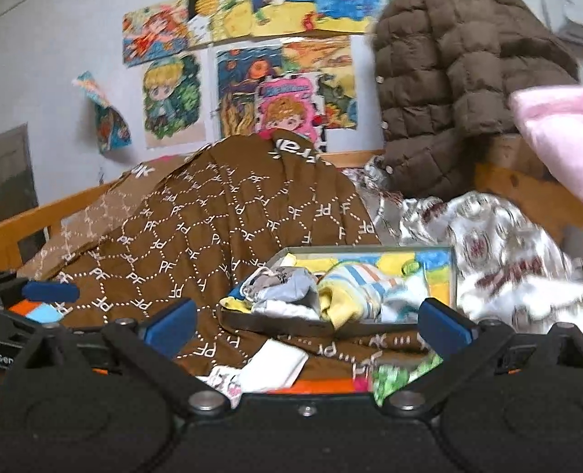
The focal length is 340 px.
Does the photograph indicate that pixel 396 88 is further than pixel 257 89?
No

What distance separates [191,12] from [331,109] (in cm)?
79.7

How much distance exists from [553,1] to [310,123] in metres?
1.75

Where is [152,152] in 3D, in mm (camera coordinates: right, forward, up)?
(-615, 1369, 369)

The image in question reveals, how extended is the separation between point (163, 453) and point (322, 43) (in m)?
1.49

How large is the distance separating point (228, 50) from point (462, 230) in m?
1.17

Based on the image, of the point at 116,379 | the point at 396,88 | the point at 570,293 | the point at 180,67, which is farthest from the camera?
the point at 180,67

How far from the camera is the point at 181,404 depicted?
5.8 centimetres

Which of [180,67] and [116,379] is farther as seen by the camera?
[180,67]

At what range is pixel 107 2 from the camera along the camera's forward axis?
118.6 cm

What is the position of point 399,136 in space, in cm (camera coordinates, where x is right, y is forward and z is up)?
(33.4, 99.0, 31.8)

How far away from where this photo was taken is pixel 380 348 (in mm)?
499

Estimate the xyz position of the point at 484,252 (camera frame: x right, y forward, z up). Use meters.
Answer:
(0.417, 0.647, -0.033)

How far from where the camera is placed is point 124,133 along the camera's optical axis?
1.35 m

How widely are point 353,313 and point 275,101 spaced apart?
1.06 m

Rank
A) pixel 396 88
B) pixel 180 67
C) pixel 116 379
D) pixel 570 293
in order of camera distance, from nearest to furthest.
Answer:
1. pixel 116 379
2. pixel 570 293
3. pixel 396 88
4. pixel 180 67

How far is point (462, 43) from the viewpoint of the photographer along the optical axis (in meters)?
0.79

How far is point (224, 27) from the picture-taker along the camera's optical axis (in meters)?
1.24

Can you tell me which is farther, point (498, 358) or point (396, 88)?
point (396, 88)

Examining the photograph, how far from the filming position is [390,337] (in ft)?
1.62

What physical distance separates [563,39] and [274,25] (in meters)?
1.50

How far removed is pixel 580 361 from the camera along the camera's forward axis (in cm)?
6.3

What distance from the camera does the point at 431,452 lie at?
4.4 cm
